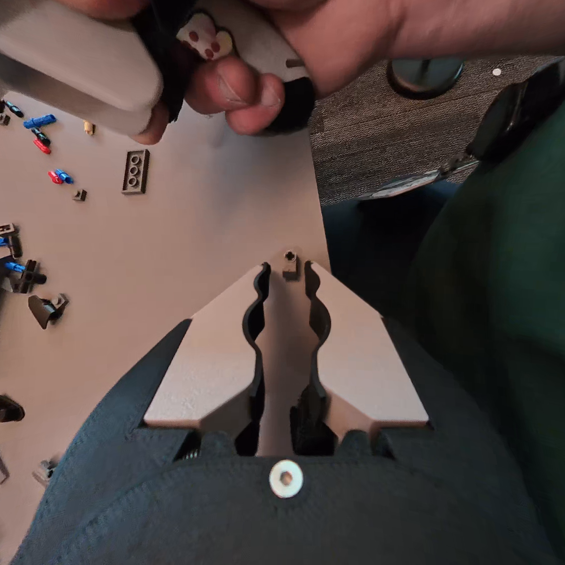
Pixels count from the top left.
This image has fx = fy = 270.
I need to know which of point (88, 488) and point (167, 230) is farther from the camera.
point (167, 230)

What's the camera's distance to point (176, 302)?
approximately 7 inches

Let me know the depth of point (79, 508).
approximately 2 inches

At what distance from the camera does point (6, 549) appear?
approximately 6 inches

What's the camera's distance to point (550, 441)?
approximately 3 inches

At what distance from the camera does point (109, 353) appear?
approximately 7 inches

